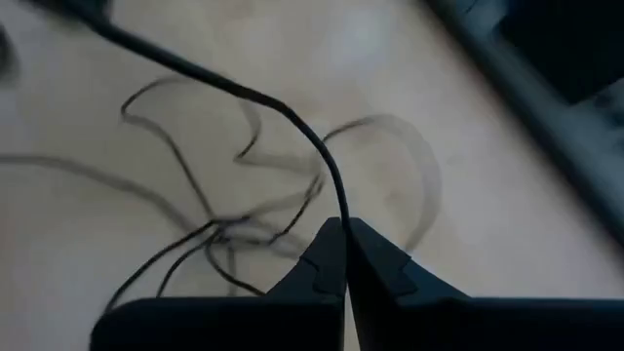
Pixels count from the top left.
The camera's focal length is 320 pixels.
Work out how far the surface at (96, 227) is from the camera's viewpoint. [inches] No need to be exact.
7 inches
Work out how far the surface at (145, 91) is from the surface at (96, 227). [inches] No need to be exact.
4 inches
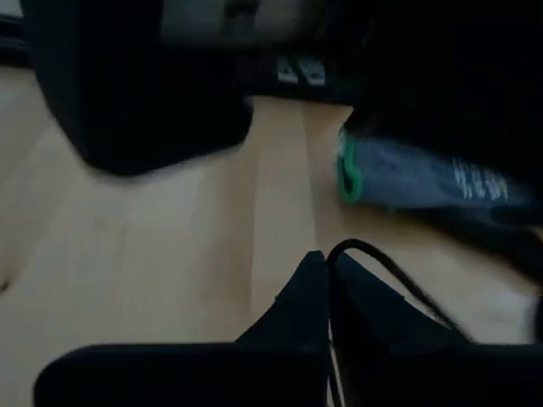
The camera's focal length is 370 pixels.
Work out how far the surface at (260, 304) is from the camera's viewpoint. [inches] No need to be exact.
9 inches
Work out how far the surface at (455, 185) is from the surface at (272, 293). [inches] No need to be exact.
7 inches
